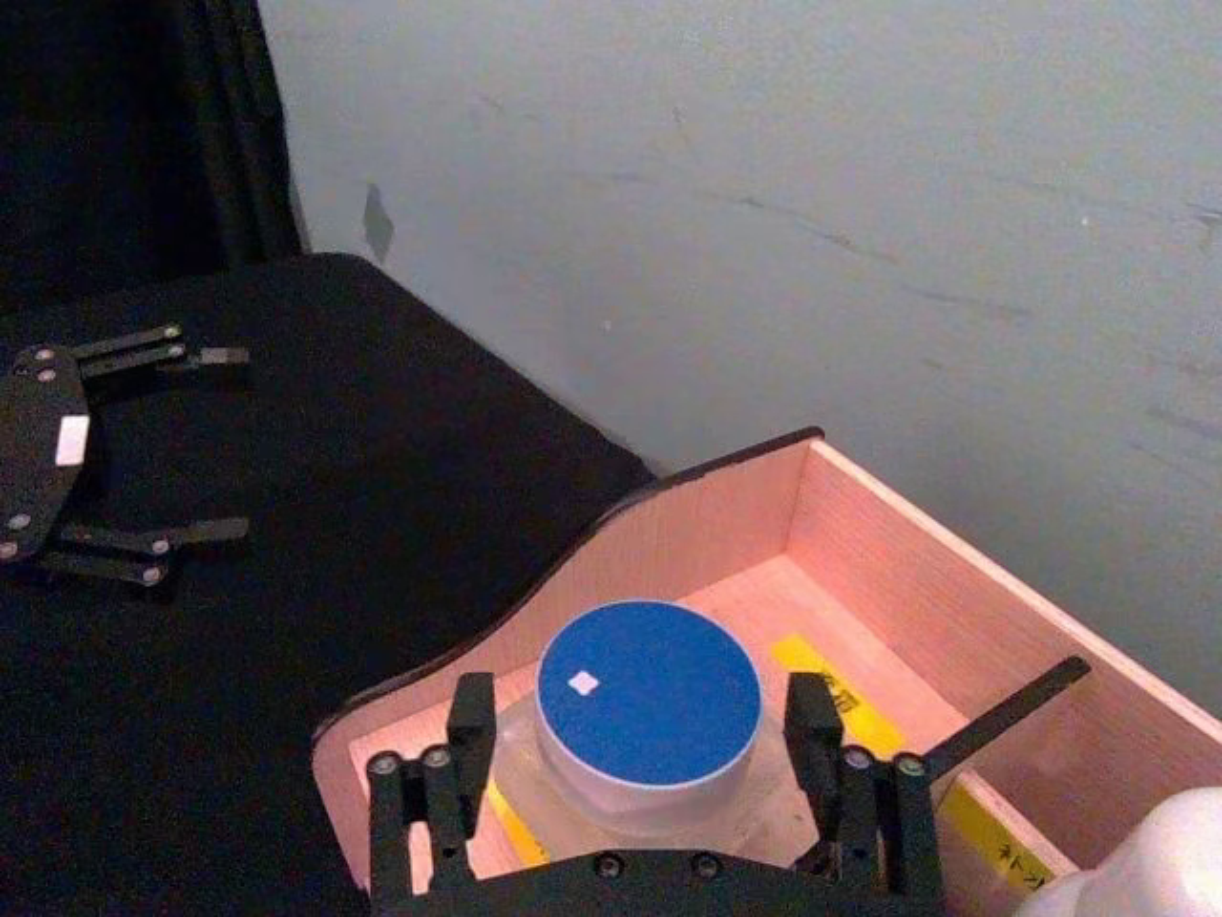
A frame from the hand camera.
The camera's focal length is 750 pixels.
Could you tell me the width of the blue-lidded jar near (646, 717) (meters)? 0.044
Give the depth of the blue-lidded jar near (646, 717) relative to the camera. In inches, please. 5.8
